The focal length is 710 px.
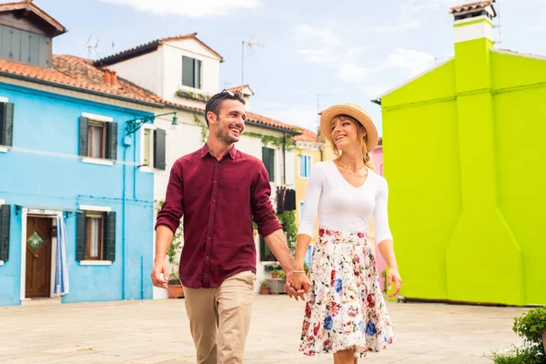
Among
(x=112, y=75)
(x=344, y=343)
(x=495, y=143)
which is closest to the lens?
(x=344, y=343)

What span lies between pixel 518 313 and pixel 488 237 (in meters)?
2.86

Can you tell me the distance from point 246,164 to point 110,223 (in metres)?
17.1

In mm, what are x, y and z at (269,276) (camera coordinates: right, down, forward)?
(-115, 3397, 25719)

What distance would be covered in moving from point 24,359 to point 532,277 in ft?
42.6

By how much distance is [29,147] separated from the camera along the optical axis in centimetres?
1905

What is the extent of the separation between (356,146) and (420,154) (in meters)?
14.8

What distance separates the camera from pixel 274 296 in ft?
78.3

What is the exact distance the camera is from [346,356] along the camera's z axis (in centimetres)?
411

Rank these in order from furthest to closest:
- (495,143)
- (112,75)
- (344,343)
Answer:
(112,75)
(495,143)
(344,343)

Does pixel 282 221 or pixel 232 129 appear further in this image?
pixel 282 221

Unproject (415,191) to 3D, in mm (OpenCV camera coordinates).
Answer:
(3754, 252, 18797)

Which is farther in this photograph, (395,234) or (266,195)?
(395,234)

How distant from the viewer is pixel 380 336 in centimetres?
419

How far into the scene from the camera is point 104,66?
26.1m

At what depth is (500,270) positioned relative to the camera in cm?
1738

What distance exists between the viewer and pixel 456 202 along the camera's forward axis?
59.6ft

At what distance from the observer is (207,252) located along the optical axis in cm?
399

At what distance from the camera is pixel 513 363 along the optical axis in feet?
19.7

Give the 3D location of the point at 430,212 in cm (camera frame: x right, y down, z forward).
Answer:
(410, 79, 1853)

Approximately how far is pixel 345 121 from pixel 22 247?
15.9 m

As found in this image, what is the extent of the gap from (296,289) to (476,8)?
16.3 metres

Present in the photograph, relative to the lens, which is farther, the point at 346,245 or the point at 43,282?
the point at 43,282
